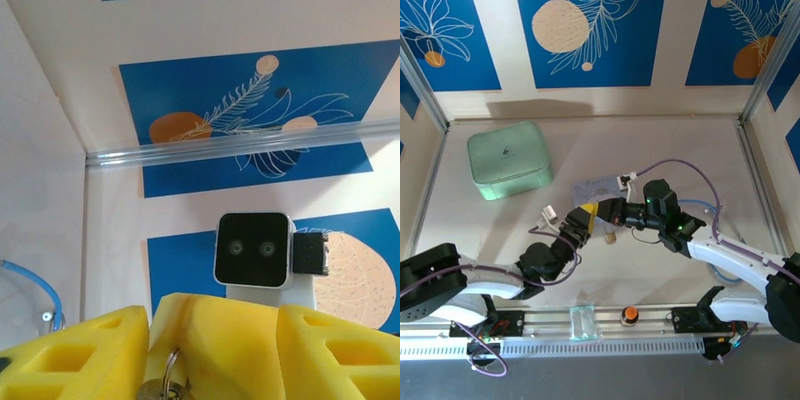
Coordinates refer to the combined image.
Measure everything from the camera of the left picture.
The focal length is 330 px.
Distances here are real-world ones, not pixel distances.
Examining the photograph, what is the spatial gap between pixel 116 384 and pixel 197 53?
0.678 metres

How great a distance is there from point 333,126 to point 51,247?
787 mm

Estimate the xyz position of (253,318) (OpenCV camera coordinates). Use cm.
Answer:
(1.6, 3.5, 9.5)

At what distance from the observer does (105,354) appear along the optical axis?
0.215 feet

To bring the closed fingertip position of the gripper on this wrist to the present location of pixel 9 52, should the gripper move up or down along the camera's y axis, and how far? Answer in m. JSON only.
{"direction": "up", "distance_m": 0.245}

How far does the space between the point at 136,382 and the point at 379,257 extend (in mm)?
824

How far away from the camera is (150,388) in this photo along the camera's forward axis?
0.294ft

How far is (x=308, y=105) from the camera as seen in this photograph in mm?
832

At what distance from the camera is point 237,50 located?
2.173 ft

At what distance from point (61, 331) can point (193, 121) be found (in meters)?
0.782

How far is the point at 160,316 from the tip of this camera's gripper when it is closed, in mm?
16

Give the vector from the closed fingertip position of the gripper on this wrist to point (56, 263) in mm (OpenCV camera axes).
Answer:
(-241, 71, 452)

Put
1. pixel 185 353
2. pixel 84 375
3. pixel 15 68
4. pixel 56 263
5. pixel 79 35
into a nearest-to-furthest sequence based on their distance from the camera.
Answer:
pixel 84 375 < pixel 185 353 < pixel 15 68 < pixel 56 263 < pixel 79 35

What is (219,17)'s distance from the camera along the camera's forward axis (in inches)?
23.44

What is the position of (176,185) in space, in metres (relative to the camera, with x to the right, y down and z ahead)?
(-0.062, -0.038, 0.861)

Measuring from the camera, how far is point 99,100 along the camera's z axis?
0.719m

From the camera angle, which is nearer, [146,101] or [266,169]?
[146,101]

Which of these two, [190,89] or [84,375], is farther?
[190,89]

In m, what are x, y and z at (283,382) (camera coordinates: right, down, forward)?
(0.022, 0.048, 0.086)

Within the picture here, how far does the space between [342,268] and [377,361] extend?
0.760 meters

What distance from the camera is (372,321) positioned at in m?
0.699

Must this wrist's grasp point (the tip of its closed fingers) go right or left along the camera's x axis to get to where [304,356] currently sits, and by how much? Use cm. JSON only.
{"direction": "right", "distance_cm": 1.8}

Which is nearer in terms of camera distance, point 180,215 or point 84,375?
point 84,375

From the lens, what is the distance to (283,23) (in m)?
0.625

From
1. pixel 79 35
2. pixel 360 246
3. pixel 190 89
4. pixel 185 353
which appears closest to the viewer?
pixel 185 353

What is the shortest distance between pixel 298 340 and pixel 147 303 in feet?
2.247

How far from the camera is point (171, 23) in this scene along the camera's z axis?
59.3 cm
